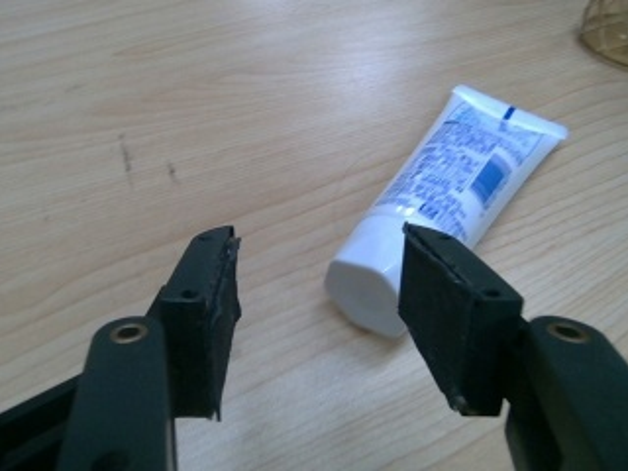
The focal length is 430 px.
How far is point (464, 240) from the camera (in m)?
0.155
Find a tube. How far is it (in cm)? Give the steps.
Pixel: (448, 197)
Opposite edges: (396, 173), (478, 241)
Apparent span = sqrt((478 - 396)^2 + (241 - 173)^2) = 107 px
True span ≈ 4.1 cm
Depth = focal length * true span / apparent span = 430 * 4.1 / 107 = 16.5 cm
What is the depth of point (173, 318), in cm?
7.3
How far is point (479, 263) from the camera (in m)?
0.083
